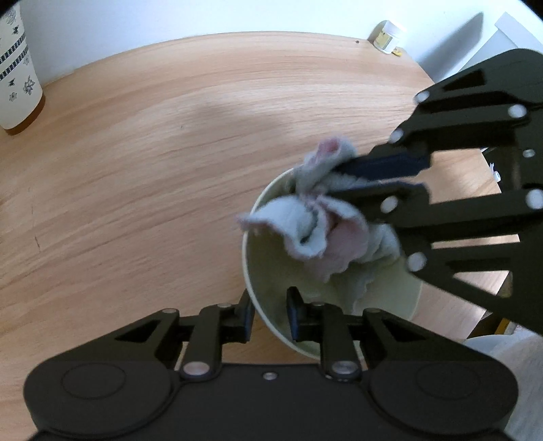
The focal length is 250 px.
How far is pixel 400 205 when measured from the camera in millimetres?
81

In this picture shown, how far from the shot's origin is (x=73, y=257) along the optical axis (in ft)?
0.462

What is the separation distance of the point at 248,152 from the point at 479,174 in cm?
37.4

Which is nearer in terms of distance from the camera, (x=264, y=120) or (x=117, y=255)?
(x=117, y=255)

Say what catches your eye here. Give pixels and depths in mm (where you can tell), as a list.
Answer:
- small white jar (389, 37): 304 mm
- light wooden desk (153, 170): 176 mm
- bowl (272, 271)
- cloth (316, 231): 105 mm

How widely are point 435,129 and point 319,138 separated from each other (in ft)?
0.522

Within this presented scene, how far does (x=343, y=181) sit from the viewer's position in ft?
0.361

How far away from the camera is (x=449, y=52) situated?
403 mm

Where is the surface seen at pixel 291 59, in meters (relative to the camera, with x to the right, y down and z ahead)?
(0.022, -0.212, 0.258)

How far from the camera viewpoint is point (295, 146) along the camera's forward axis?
215 mm

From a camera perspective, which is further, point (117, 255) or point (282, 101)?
point (282, 101)

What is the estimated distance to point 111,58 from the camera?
0.648ft

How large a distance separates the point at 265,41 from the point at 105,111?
21.7cm

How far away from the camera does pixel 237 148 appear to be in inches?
7.87

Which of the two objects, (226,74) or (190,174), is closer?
(190,174)

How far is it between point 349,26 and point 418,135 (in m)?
0.375

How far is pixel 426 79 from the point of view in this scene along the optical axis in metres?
0.353

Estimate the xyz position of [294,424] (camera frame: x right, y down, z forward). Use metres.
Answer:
(0.004, 0.039, 0.039)
